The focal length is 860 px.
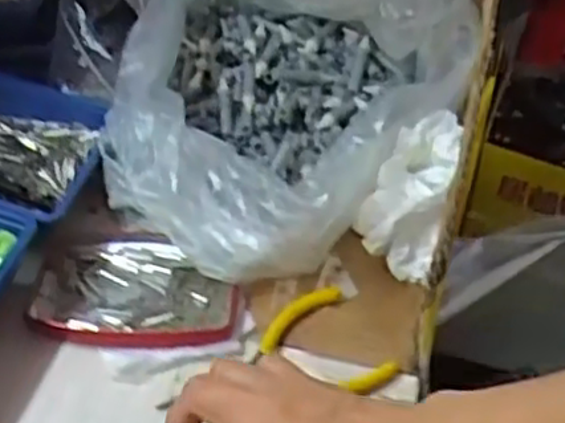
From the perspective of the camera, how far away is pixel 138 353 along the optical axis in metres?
0.480

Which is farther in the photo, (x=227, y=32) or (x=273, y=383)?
(x=227, y=32)

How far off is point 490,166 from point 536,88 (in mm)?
200

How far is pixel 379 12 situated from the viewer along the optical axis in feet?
1.930

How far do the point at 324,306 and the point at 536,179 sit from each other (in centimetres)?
63.0

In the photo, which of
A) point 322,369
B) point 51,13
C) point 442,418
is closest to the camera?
point 442,418

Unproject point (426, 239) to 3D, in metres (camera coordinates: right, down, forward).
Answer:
(0.087, 0.017, 0.528)

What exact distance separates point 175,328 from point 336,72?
0.837 ft

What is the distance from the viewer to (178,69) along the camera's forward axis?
2.184ft

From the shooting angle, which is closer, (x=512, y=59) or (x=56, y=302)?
(x=56, y=302)

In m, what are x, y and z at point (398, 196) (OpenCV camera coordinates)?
(0.073, -0.009, 0.548)

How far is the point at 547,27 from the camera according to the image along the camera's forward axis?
1.187 metres

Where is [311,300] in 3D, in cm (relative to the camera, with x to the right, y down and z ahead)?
(1.7, 5.3, 51.4)

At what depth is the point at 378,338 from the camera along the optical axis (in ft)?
1.638

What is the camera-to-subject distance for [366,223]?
0.552 metres

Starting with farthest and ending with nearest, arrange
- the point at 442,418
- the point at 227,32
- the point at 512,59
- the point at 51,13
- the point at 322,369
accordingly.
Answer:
the point at 512,59 → the point at 227,32 → the point at 51,13 → the point at 322,369 → the point at 442,418

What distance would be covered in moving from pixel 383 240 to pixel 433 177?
59 millimetres

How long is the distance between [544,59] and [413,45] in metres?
0.686

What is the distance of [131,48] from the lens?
0.573 metres

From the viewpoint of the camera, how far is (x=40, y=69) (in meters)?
0.624

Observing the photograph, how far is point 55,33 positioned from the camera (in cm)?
60.6

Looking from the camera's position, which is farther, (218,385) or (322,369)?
(322,369)
